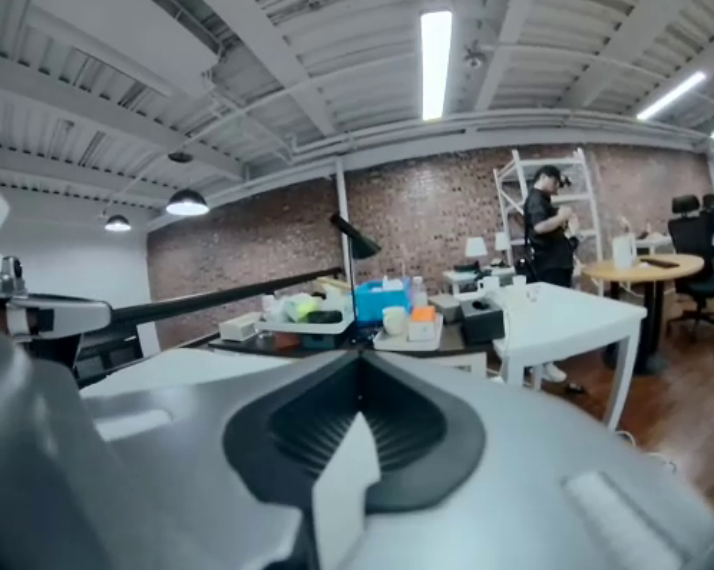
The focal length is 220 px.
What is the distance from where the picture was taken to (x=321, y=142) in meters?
2.34

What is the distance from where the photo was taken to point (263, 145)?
2713 mm

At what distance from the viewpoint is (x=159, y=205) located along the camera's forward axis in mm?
4157

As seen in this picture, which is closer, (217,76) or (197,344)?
(197,344)

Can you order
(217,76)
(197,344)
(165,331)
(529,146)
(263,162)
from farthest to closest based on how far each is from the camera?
1. (165,331)
2. (263,162)
3. (529,146)
4. (217,76)
5. (197,344)

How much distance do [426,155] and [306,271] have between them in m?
2.42

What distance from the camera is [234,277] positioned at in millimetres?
3564

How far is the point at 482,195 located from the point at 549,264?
1.69 metres

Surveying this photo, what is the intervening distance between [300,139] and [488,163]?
273.2cm

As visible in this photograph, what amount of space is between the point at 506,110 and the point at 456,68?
0.83 meters

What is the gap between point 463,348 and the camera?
634 mm

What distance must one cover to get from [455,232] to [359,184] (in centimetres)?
148.6

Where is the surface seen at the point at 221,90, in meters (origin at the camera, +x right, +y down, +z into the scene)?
(-1.305, -1.758, 1.323)

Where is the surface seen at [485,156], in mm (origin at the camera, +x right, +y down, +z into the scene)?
(1756, -1679, 2323)

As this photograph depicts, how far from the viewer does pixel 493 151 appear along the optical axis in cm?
227.7

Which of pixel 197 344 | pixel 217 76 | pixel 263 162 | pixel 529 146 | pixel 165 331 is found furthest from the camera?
pixel 165 331

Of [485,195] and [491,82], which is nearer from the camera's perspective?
[491,82]

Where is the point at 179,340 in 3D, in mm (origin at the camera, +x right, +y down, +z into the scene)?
(-4068, 1417, 4232)

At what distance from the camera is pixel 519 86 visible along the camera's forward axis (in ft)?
5.18

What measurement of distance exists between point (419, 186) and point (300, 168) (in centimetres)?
177.9

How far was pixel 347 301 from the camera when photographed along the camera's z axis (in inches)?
35.80

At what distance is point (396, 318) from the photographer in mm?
806
